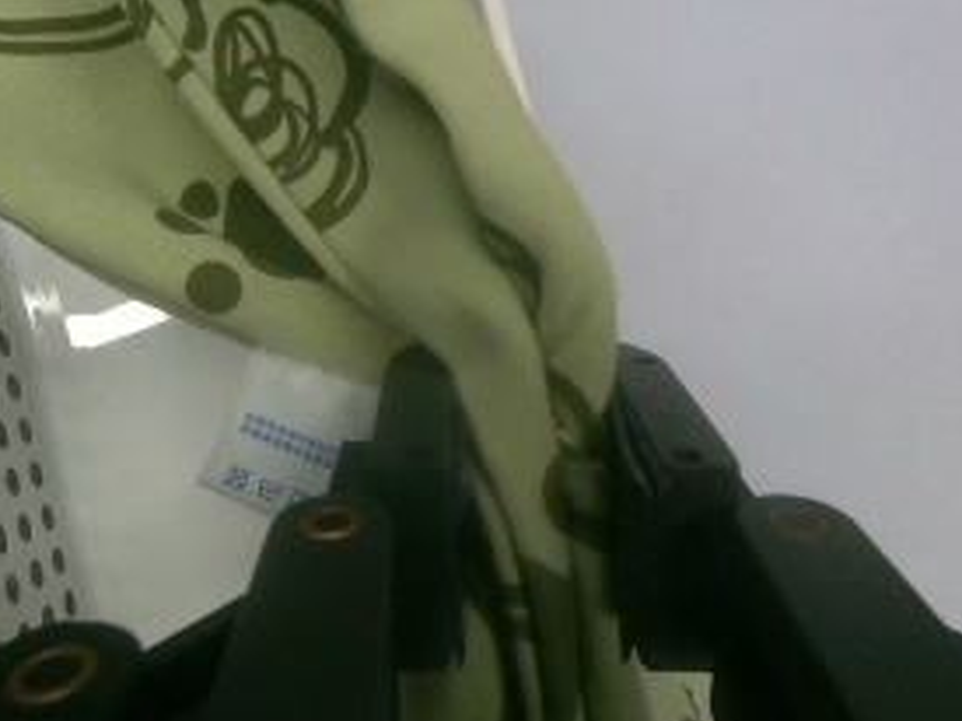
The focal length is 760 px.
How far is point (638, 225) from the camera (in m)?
0.290
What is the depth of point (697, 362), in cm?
29.5
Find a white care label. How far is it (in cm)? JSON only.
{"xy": [274, 456], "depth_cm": 12.3}
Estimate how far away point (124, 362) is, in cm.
25.5
